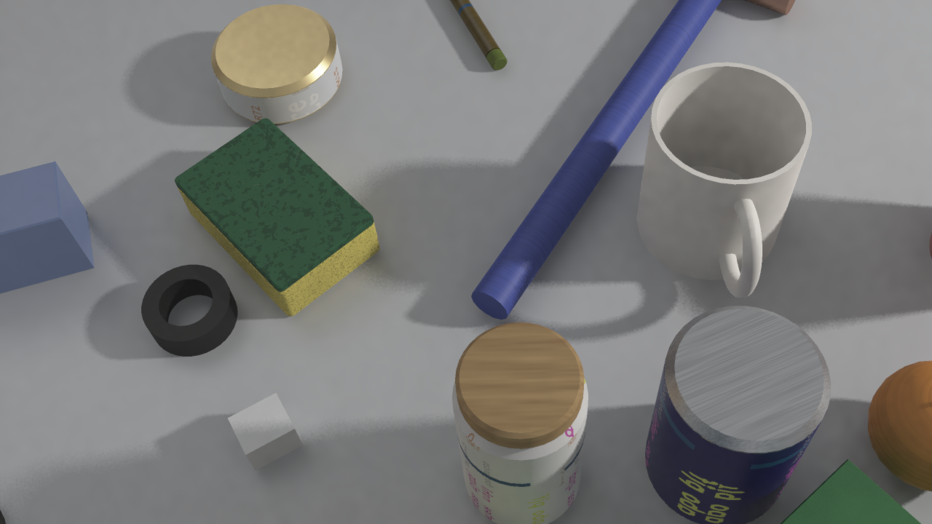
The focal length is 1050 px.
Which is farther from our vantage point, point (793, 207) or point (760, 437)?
point (793, 207)

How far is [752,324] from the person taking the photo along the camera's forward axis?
0.48 m

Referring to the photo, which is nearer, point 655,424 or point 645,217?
point 655,424

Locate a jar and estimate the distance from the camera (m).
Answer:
(520, 423), 0.452 m

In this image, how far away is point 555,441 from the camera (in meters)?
0.47

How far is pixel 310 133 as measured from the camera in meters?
0.70

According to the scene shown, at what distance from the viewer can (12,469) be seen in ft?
1.92

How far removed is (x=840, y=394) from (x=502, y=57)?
31.2 cm

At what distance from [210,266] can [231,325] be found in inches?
1.95

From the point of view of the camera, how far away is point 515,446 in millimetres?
458

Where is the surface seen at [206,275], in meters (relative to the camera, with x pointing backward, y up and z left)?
(-0.625, -0.008, 0.155)

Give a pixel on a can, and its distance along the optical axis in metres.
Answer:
(277,63), 0.692 metres

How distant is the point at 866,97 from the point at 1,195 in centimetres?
55.0

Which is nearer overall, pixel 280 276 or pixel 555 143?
pixel 280 276

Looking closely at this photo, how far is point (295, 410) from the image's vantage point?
1.952 ft

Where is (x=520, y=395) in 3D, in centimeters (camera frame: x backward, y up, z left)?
(-45.9, -5.9, -2.4)

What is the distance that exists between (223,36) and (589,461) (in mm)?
375

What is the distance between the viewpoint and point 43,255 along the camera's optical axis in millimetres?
630

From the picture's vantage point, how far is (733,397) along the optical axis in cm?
46.6
